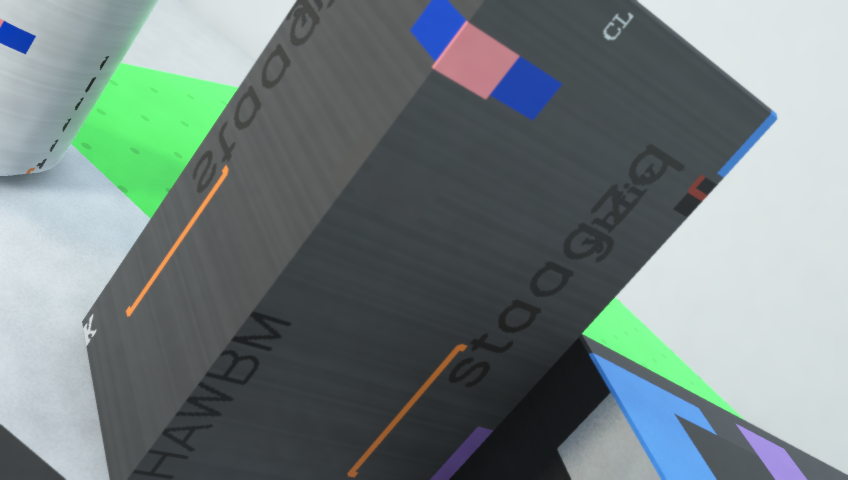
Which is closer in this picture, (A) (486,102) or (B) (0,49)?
(A) (486,102)

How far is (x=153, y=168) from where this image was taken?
358 millimetres

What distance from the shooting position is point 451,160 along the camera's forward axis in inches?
7.49

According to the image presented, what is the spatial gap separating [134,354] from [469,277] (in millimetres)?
84

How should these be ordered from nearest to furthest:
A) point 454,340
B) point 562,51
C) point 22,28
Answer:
1. point 562,51
2. point 454,340
3. point 22,28

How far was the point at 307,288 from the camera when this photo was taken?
19.7 centimetres

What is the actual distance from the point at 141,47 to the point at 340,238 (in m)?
2.861

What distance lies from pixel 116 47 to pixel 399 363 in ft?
0.437

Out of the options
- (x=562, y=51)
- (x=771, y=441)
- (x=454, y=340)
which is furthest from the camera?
(x=771, y=441)

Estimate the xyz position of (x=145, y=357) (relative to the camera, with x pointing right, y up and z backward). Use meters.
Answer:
(-0.066, -0.028, -0.223)

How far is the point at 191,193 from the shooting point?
232mm

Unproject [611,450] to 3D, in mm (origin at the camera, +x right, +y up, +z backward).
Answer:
(45, -50, -222)

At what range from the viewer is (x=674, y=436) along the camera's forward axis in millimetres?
232

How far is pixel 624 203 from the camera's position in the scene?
0.218 m

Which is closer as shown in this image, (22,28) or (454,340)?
(454,340)

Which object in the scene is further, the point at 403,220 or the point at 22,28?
the point at 22,28

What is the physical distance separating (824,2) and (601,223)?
3371 millimetres

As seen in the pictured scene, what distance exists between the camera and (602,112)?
7.79 inches

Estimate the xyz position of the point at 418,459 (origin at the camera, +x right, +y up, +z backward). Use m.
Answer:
(-0.001, -0.059, -0.250)

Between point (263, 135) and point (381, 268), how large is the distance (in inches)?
1.68

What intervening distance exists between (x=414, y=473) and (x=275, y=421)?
2.03 inches

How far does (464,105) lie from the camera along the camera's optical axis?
183 millimetres

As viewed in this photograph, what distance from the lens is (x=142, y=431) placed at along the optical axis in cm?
21.3
